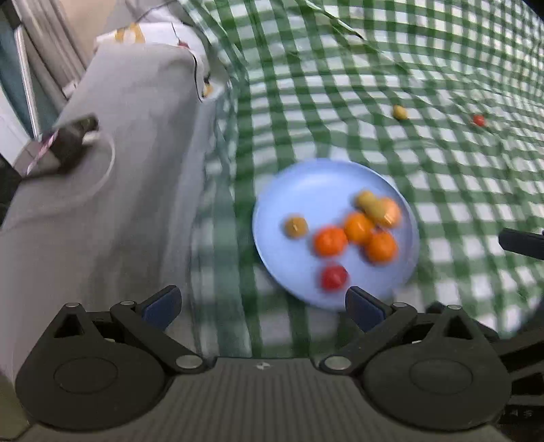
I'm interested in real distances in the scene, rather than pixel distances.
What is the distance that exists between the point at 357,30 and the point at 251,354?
65.9 centimetres

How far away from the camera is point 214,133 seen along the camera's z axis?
390mm

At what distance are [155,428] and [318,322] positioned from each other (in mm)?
241

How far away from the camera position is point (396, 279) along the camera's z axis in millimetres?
247

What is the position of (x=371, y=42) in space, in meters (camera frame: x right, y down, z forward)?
(0.249, -0.429, 0.436)

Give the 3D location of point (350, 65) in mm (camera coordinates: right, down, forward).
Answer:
(190, -359, 461)

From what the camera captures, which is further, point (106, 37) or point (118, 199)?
point (106, 37)

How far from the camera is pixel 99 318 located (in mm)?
77

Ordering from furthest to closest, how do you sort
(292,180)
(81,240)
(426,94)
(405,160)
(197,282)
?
(426,94) → (405,160) → (292,180) → (197,282) → (81,240)

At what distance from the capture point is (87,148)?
20.3 centimetres

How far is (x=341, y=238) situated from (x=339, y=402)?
0.238 meters

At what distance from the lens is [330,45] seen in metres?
0.448

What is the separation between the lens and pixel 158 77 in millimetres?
307

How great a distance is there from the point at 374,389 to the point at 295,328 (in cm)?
21.9

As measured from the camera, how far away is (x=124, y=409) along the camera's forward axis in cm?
3.7

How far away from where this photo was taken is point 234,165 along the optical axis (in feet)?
1.176

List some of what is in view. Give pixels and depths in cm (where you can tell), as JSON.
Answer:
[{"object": "loose yellow fruit", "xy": [399, 112], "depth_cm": 38.7}, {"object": "loose red fruit", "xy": [479, 120]}, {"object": "cloth", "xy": [442, 190], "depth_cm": 31.6}, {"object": "grey cushion", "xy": [129, 142], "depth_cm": 24.3}, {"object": "light blue plate", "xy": [306, 190], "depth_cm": 32.6}]
